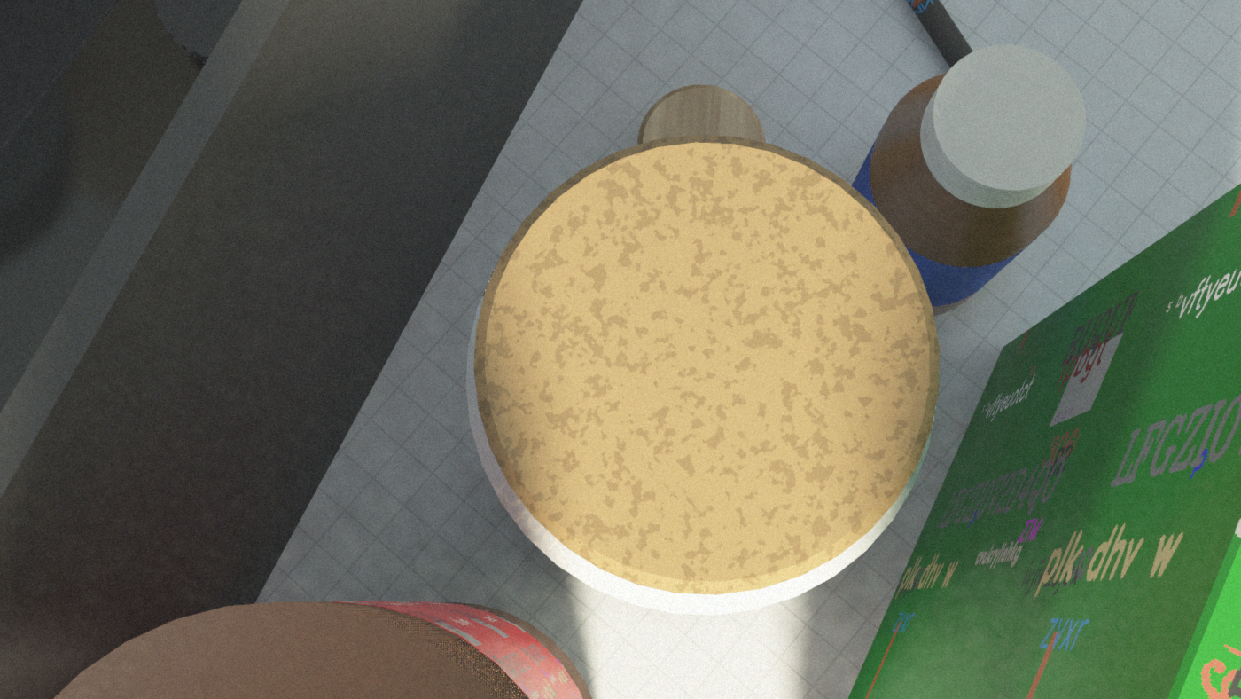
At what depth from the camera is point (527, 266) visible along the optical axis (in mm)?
237

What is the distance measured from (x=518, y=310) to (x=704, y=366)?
3.2cm

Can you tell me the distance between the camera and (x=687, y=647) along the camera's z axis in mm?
365

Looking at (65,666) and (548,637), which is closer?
(65,666)

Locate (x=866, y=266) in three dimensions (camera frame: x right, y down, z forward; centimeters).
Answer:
(4.0, -1.3, 23.7)

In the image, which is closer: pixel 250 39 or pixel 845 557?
pixel 250 39

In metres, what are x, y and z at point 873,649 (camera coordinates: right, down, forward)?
(0.062, 0.074, 0.358)

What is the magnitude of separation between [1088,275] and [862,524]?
179 mm

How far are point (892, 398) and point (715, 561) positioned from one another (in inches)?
1.52

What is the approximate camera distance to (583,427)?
233 millimetres

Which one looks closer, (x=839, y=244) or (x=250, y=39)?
(x=250, y=39)

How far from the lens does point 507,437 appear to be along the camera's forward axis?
9.15 inches

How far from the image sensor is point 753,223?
238 mm

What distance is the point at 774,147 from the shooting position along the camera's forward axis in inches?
9.52

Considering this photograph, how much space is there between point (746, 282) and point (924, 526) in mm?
152

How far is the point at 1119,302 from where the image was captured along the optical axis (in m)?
0.273

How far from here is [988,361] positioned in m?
0.377
